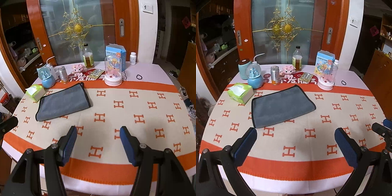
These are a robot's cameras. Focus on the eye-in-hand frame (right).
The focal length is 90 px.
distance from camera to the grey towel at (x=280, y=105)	44.4 centimeters.
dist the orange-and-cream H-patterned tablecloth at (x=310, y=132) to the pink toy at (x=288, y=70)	41.9 centimeters.
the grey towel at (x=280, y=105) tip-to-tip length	29.2 centimeters.
